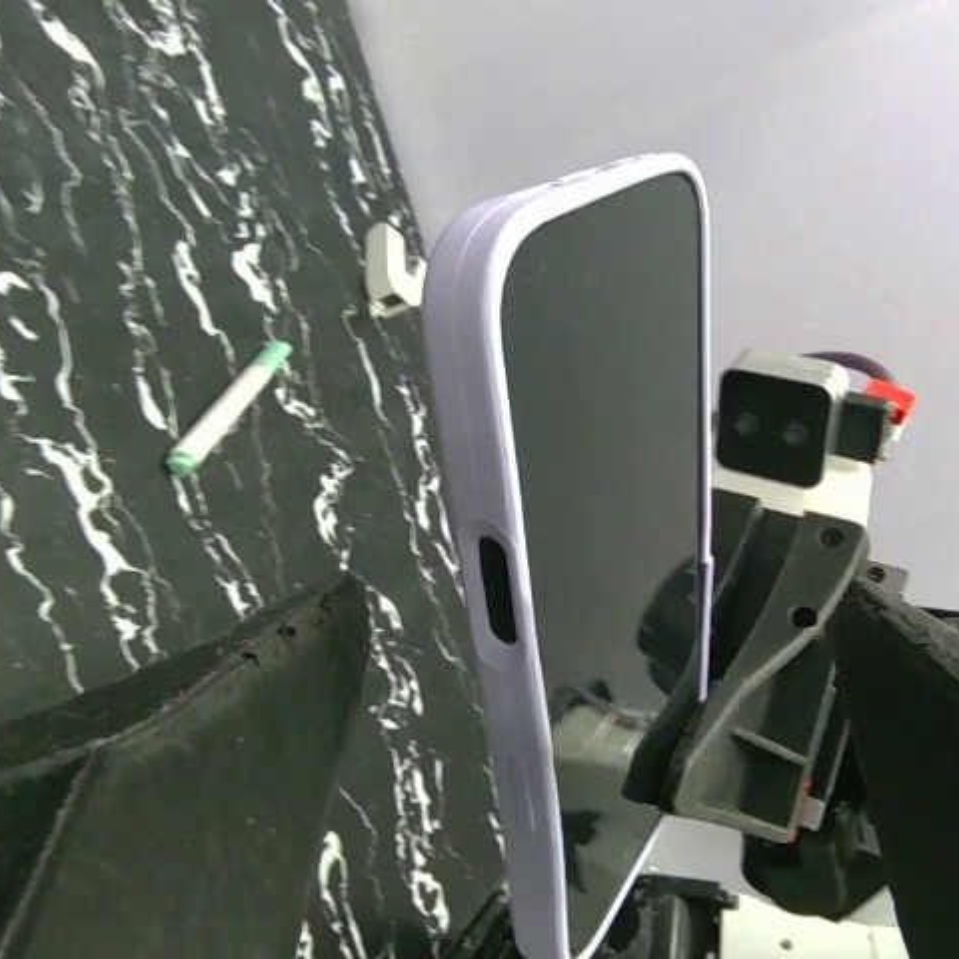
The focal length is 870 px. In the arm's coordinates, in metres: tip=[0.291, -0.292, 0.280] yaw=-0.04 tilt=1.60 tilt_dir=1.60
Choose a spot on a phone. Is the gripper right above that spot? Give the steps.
Phone: at (566, 314)
Where the gripper would land: (598, 590)
Error right in the picture ≈ -0.045 m
Error up in the picture ≈ 0.014 m
Picture right, in the arm's axes = (cos(yaw), sin(yaw)) = (cos(-0.04), sin(-0.04)) = (0.999, -0.040)
Picture up, in the arm's axes = (-sin(yaw), cos(yaw)) = (0.040, 0.999)
Move = error right · picture right + error up · picture up = -0.045 · (0.999, -0.040) + 0.014 · (0.040, 0.999) = (-0.044, 0.016) m
New position = tip + move = (0.291, -0.292) + (-0.044, 0.016) = (0.247, -0.276) m
Distance to move = √((-0.044)² + 0.016²) = 0.047 m
Lined up (within 0.02 m)? 0.047 ≥ 0.02, so no
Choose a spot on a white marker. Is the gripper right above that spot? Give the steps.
White marker: at (200, 440)
Where the gripper would land: (598, 590)
Error right in the picture ≈ 0.073 m (measured in the arm's xy plane; from this camera angle, the point appears left of the landing spot)
Error up in the picture ≈ 0.222 m
Picture right, in the arm's axes = (cos(yaw), sin(yaw)) = (cos(-0.04), sin(-0.04)) = (0.999, -0.040)
Picture up, in the arm's axes = (-sin(yaw), cos(yaw)) = (0.040, 0.999)
Move = error right · picture right + error up · picture up = 0.073 · (0.999, -0.040) + 0.222 · (0.040, 0.999) = (0.082, 0.219) m
New position = tip + move = (0.291, -0.292) + (0.082, 0.219) = (0.373, -0.073) m
Distance to move = √(0.082² + 0.219²) = 0.234 m
Lined up (within 0.02 m)? 0.234 ≥ 0.02, so no
